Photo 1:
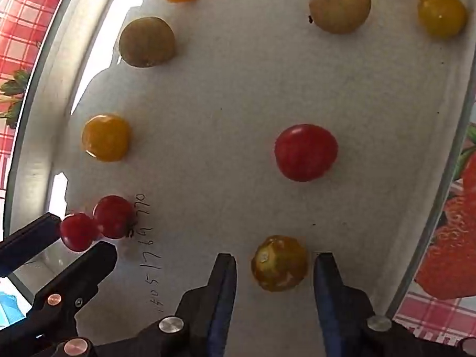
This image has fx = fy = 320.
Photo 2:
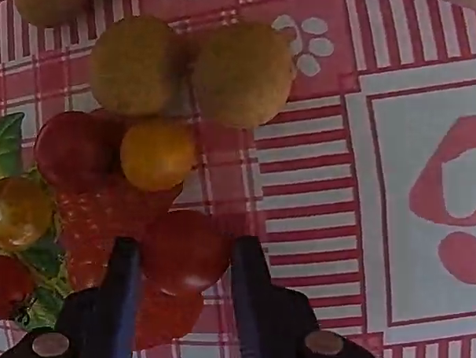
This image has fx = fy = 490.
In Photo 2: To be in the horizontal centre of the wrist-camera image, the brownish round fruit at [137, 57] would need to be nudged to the right.
